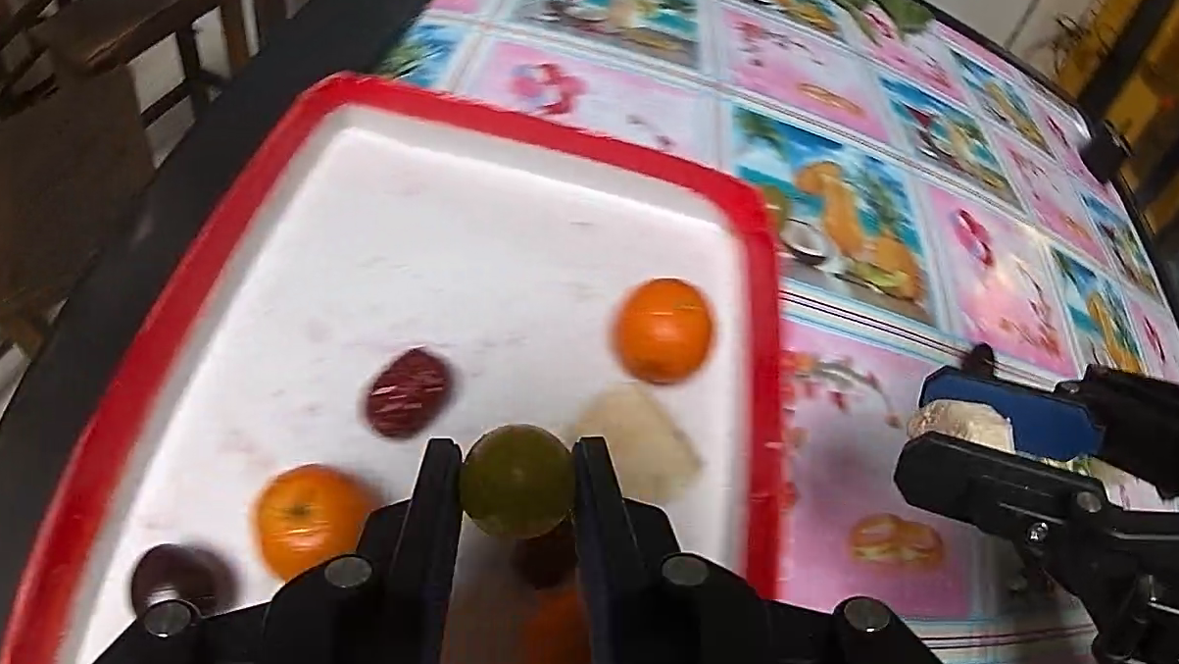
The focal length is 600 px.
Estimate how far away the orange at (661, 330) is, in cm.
21.2
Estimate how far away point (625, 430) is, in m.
0.176
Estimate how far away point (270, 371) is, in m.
0.197
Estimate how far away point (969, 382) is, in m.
0.132
